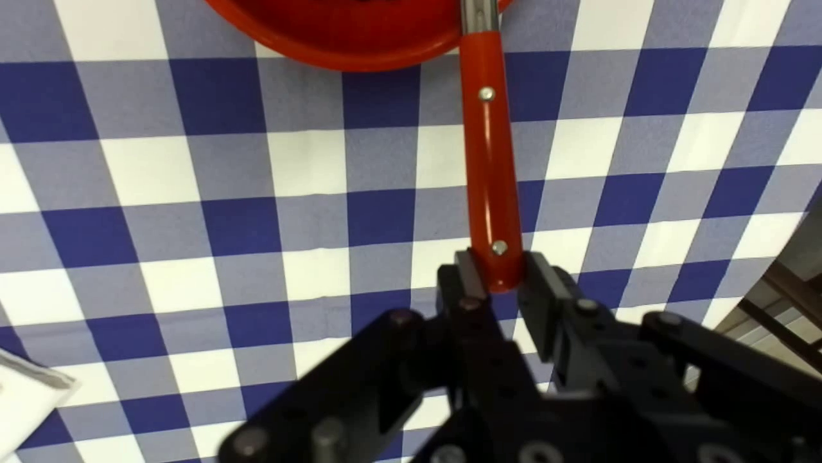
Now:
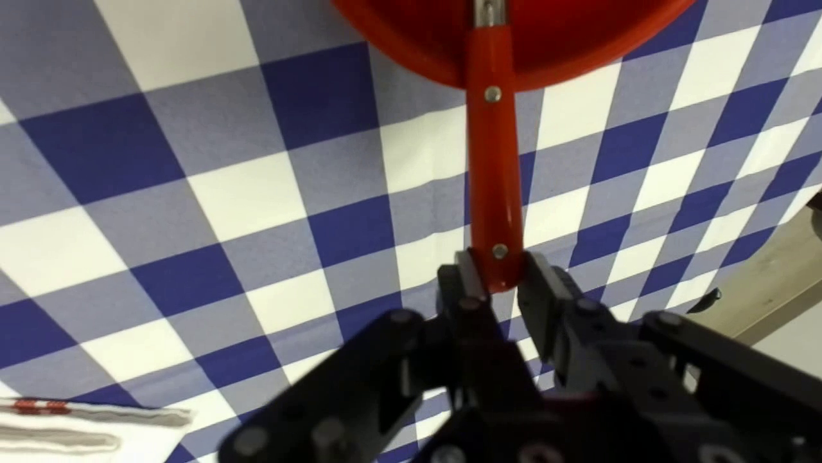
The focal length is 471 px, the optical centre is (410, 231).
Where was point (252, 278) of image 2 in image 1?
[146, 250]
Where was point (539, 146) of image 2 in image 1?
[419, 185]
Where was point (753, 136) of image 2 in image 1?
[644, 225]
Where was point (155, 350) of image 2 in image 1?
[51, 301]
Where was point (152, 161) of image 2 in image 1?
[73, 122]
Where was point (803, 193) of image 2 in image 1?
[720, 303]
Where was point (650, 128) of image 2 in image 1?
[530, 192]
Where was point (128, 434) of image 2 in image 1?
[9, 381]
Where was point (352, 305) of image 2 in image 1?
[240, 304]
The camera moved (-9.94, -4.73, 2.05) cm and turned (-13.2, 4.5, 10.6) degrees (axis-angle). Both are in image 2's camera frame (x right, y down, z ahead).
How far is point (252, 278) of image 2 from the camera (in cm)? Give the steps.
Match in image 1: (146, 250)
Lens distortion: small
With the camera's turn undone = (146, 250) rotated by (13.2, -4.5, -10.6) degrees = (92, 194)
Disparity in x = 92 − 252 = -160 px
Pixels from centre = 92 − 410 = -318 px
Depth = (focal length × move right − pixels from centre × move ahead) ÷ disparity = (471 × (-9.94) − (-318) × 2.05) ÷ (-160) = (-4681.74 − (-651.9)) ÷ (-160) = -4029.84 ÷ (-160) = 25.2 cm
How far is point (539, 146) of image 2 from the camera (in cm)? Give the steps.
Match in image 1: (419, 185)
Lens distortion: small
With the camera's turn undone = (419, 185) rotated by (13.2, -4.5, -10.6) degrees = (362, 74)
Disparity in x = 362 − 539 = -177 px
Pixels from centre = 362 − 410 = -48 px
Depth = (focal length × move right − pixels from centre × move ahead) ÷ disparity = (471 × (-9.94) − (-48) × 2.05) ÷ (-177) = (-4681.74 − (-98.4)) ÷ (-177) = -4583.34 ÷ (-177) = 25.9 cm
